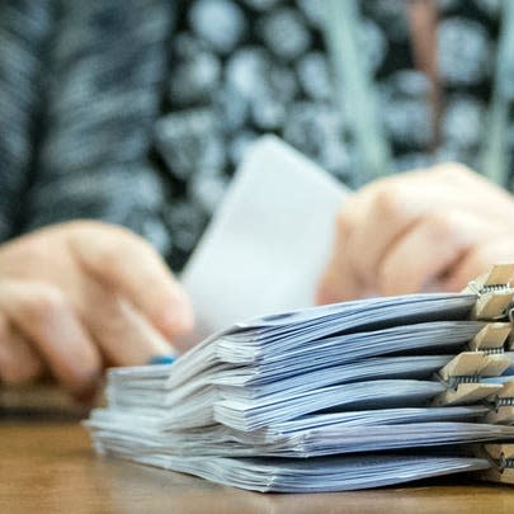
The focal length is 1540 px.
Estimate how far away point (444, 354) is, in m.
0.550
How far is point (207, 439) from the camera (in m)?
0.578
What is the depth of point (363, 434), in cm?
53.3
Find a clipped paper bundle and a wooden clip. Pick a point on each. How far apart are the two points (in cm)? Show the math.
Clipped paper bundle: at (442, 387), depth ≈ 54.3 cm
Wooden clip: at (465, 394), depth ≈ 53.0 cm
Gap across the image ≈ 0.8 cm
Depth gap = 54.3 - 53.0 = 1.3 cm
Straight-line distance = √(gap across the image² + depth gap²) = √(0.8² + 1.3²) = 1.5 cm
